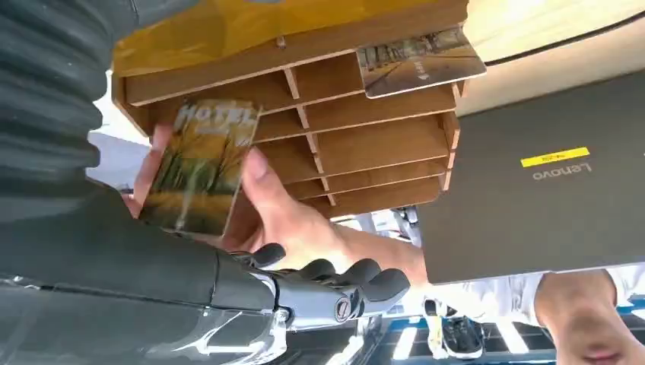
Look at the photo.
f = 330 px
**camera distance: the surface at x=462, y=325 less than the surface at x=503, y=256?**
no

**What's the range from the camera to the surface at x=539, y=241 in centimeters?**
I'd say 36.9 cm.

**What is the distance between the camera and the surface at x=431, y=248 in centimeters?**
Its depth is about 41.0 cm.

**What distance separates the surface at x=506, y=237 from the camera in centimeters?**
It's 38.2 cm away.

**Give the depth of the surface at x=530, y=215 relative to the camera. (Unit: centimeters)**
Looks like 38.1 cm.

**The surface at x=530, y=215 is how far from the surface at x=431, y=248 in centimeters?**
11.9 cm

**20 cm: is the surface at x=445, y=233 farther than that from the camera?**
yes

